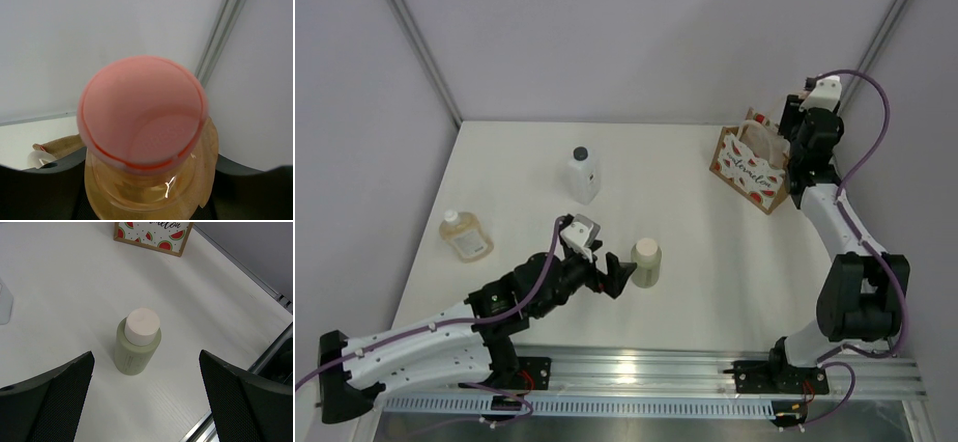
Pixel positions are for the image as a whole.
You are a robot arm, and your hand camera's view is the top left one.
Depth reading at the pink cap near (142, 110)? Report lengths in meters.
0.067m.

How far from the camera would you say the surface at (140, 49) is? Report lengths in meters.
0.408m.

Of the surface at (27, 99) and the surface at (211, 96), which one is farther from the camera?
The surface at (211, 96).

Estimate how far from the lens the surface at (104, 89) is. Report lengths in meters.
0.069m.

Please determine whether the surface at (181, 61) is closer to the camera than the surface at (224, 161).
No.

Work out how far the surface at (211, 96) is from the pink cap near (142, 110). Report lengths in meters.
0.480m.

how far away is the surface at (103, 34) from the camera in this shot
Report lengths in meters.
0.356m.

